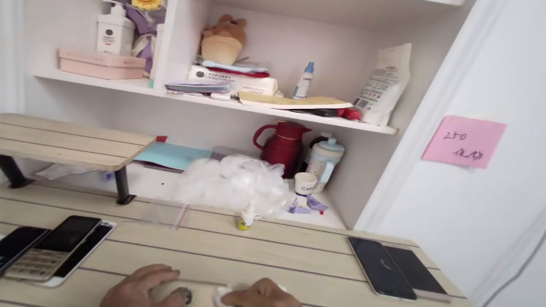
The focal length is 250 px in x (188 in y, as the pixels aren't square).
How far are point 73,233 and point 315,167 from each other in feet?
2.089

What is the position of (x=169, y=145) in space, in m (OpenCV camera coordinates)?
(-0.401, -0.040, 0.940)

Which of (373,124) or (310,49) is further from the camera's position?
(310,49)

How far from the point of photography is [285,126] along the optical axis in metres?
0.859

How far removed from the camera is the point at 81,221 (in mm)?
494

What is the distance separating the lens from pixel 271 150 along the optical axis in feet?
2.891

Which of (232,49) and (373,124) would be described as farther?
(232,49)

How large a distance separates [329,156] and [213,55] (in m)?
0.527

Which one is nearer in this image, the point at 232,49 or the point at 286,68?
the point at 232,49

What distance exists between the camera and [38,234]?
0.449m

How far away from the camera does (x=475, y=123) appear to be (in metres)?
0.583

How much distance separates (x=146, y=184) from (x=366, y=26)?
0.927 m

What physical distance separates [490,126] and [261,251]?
1.964 ft

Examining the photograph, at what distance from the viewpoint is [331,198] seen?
89.6 cm

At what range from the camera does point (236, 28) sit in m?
0.664

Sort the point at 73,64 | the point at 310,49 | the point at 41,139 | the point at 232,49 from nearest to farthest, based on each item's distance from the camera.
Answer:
the point at 41,139 < the point at 73,64 < the point at 232,49 < the point at 310,49

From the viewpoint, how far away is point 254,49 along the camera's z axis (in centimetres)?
77.8

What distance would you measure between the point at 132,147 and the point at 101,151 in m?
0.051

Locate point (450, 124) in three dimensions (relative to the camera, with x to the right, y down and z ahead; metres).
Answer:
(0.379, -0.090, 0.578)

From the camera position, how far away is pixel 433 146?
60.4 cm

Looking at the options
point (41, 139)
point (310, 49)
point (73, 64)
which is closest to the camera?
point (41, 139)

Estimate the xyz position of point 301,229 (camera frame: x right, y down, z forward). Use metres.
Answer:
(0.063, 0.232, 0.672)

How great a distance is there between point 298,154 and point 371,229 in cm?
34.0
